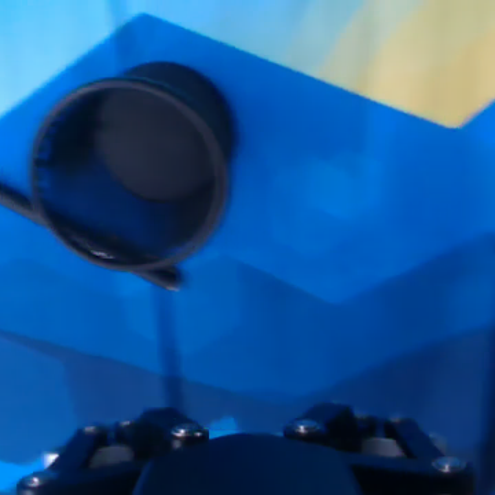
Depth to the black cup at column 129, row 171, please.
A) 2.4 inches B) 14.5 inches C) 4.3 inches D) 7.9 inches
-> B)
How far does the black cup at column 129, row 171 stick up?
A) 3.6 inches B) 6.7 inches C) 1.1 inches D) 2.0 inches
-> A)
